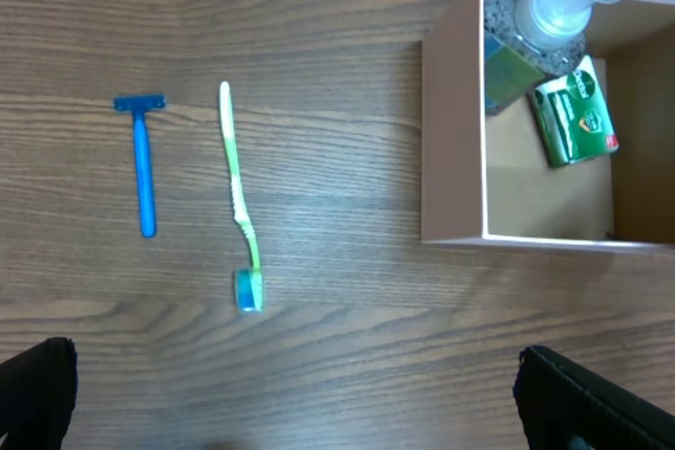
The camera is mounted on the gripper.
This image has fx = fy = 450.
1. If the blue razor at (138, 104) started tipping sideways toward the green toothbrush at (249, 277), which side of the blue razor at (138, 104), right or left as the camera sees it, would need a brace?
right
2. Would the blue razor at (138, 104) appear on the left or right if this photo were shown mirrored?
right
3. With y measured upward from the image's bottom edge, which of the green toothbrush at (249, 277) or the blue razor at (138, 104) comes first when sorting by y descending?
the blue razor
